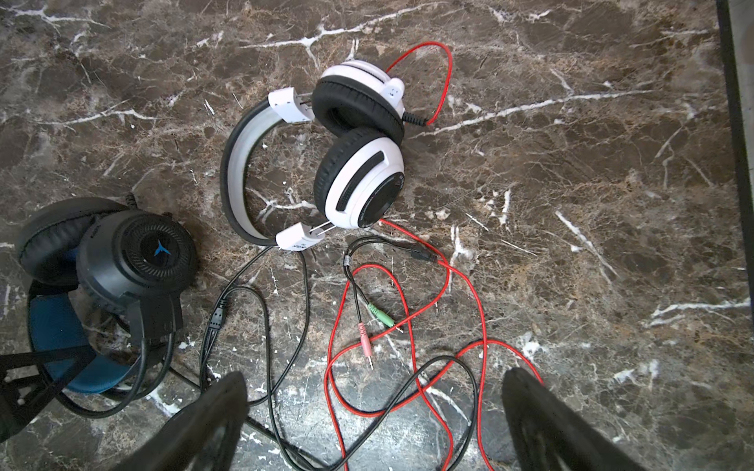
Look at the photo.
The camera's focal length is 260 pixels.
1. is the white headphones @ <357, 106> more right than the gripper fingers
No.
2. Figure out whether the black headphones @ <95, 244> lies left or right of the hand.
left
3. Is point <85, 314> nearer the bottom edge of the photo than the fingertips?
No.
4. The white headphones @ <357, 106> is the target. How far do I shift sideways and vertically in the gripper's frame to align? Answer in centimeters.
You'd move 1.4 centimeters left and 7.4 centimeters up.
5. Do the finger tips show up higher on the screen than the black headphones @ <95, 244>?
No.
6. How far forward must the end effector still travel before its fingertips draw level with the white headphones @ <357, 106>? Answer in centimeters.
Still 19.8 centimeters.
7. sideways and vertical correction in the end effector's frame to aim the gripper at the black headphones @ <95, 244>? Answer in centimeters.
Shift 25.5 centimeters left and 3.1 centimeters down.
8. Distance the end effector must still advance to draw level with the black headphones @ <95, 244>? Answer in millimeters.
Approximately 153 millimeters.
